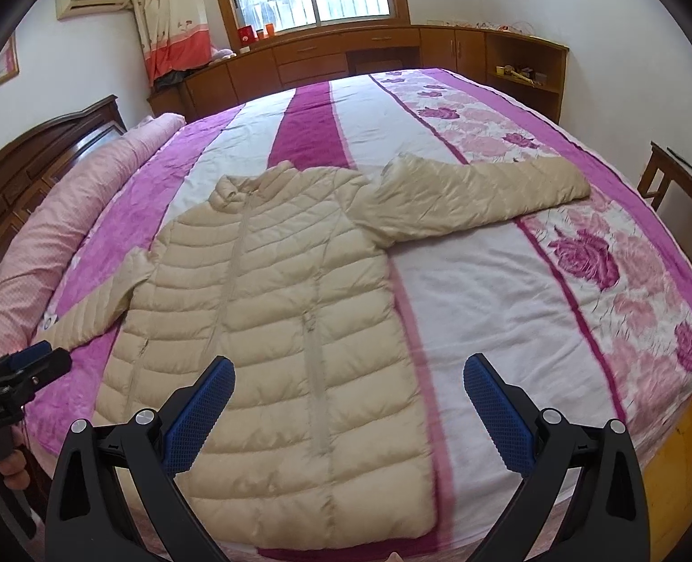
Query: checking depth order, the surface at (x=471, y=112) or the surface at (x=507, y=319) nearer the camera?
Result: surface at (x=507, y=319)
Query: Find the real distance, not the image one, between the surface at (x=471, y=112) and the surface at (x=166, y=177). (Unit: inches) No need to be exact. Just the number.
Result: 38
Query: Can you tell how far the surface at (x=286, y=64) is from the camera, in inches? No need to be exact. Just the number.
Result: 61
